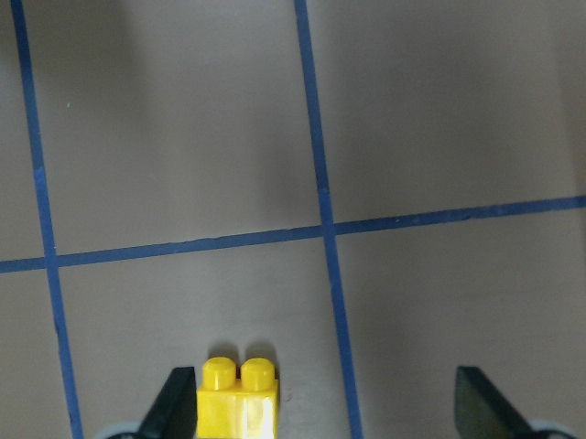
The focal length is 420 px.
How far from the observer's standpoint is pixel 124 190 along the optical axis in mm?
363

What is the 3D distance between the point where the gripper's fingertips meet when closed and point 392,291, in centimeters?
20.8

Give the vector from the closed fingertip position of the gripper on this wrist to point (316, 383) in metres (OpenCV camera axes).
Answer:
(0.005, 0.081, 0.200)

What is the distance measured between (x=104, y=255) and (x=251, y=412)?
180mm

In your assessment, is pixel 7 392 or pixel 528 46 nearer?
pixel 528 46

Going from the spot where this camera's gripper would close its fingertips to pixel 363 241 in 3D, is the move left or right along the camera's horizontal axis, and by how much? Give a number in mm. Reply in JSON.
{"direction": "right", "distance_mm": 44}

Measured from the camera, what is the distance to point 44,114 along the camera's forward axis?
36.4 cm

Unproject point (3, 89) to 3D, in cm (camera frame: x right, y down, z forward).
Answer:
(-25.3, -11.4, 36.5)

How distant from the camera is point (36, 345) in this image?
0.369m

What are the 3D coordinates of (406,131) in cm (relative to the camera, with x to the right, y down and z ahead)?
(9.2, -7.5, 35.3)

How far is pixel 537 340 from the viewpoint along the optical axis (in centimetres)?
35.2

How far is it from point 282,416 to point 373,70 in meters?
0.302

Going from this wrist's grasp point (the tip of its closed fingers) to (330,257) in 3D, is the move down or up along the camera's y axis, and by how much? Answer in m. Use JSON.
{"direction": "up", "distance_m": 0.027}

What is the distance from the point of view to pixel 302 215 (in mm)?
358

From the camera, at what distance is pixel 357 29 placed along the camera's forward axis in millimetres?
353

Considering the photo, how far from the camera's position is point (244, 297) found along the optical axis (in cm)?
36.1

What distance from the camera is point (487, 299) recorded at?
0.353 metres

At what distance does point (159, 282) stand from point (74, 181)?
0.113 m

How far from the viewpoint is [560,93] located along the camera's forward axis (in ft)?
1.141

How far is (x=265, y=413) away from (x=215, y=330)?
0.079 m

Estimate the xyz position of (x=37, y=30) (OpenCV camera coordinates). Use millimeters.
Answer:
(-222, -164, 363)

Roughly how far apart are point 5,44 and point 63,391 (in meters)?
0.306
